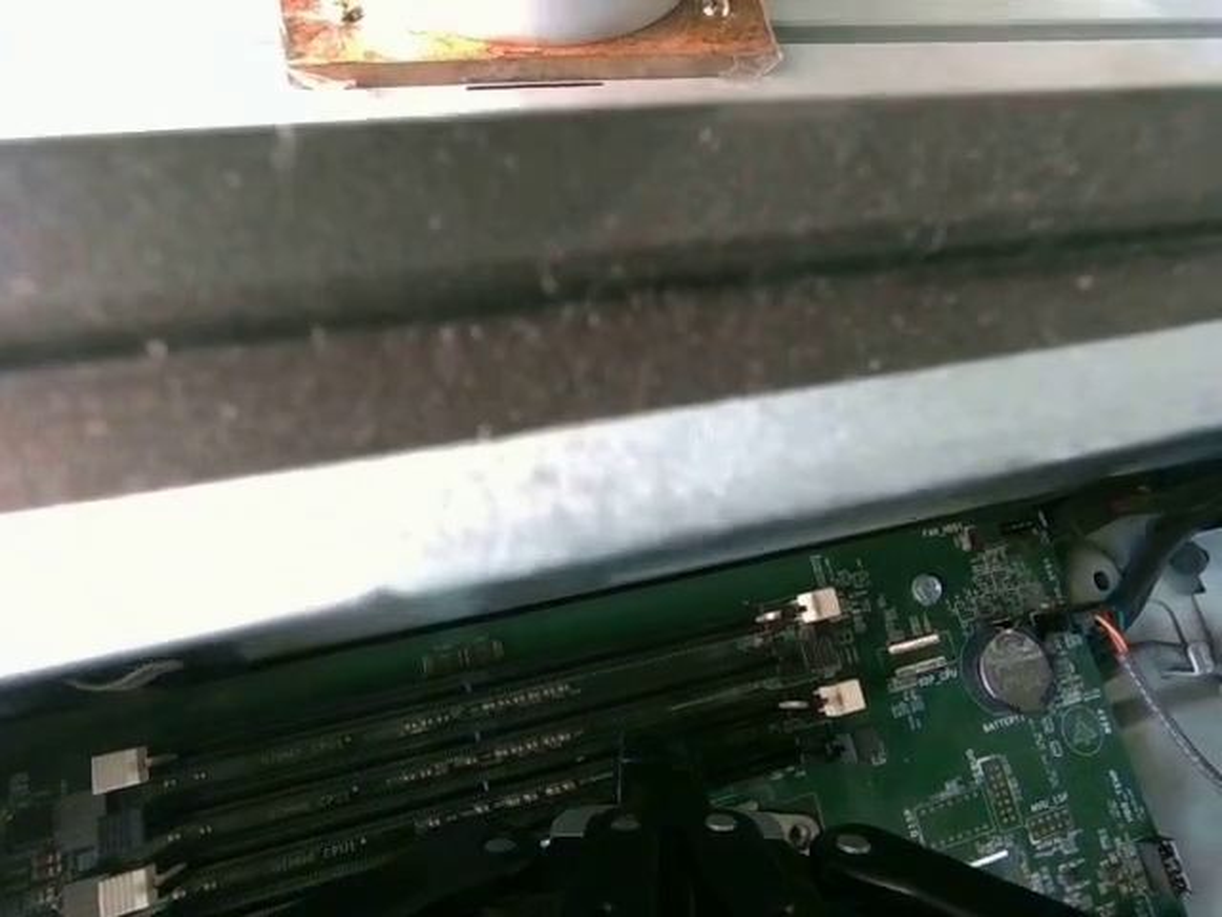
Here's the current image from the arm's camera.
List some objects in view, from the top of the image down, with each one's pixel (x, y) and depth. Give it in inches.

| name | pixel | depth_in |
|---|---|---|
| copper plate | [327, 42] | 8.5 |
| black cable | [1138, 579] | 8.8 |
| black memory slot | [363, 742] | 6.2 |
| green circuit board | [1049, 801] | 7.4 |
| black memory slot | [317, 807] | 6.0 |

